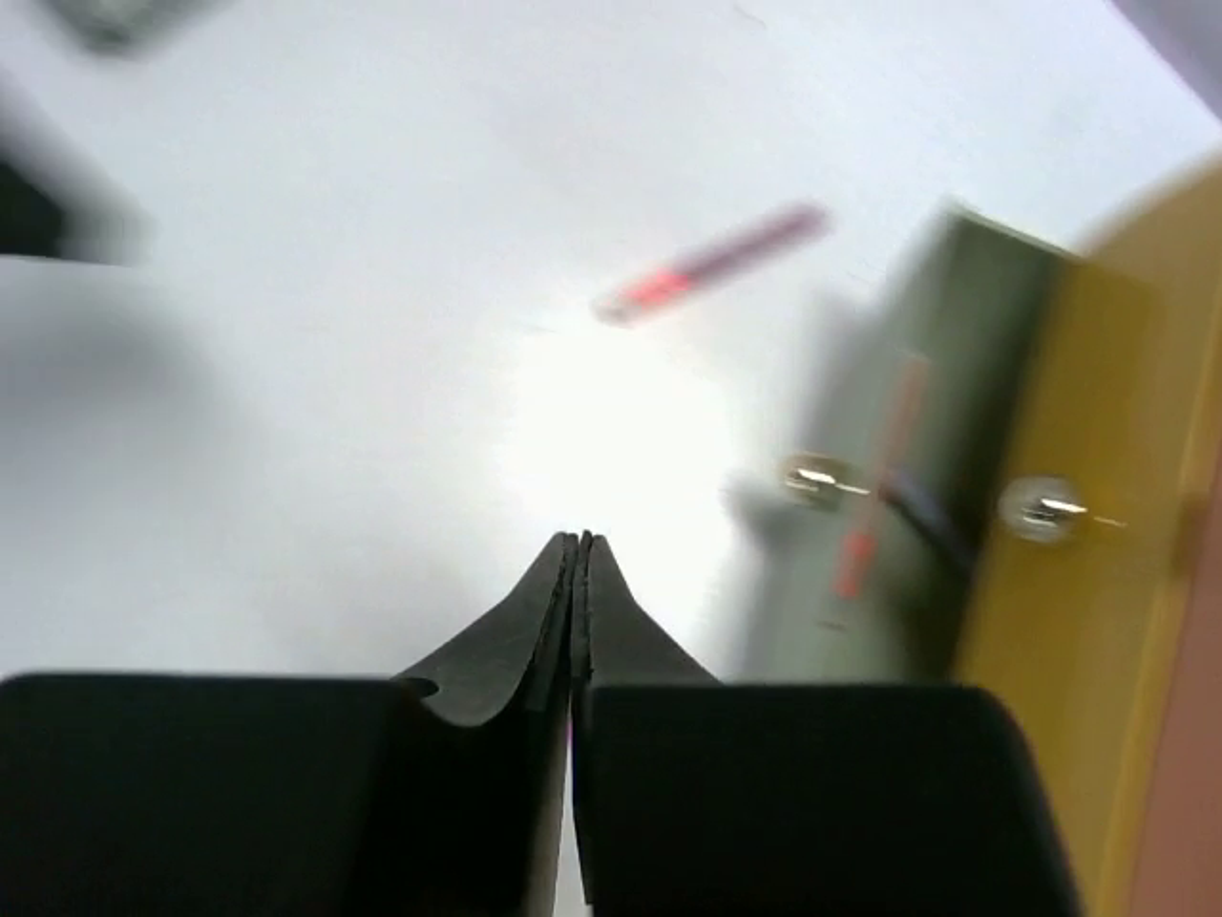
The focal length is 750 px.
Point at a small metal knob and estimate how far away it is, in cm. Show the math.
Location: (1041, 507)
Edges: (1042, 476), (1042, 543)
Span in pixels = 543 - 476 = 67 px
Real span: about 1.9 cm
Distance from the camera = focal length * real span / span in pixels = 750 * 1.9 / 67 = 21.3 cm
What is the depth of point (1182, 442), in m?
0.184
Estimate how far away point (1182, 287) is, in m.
0.201
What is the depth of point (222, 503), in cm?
33.4
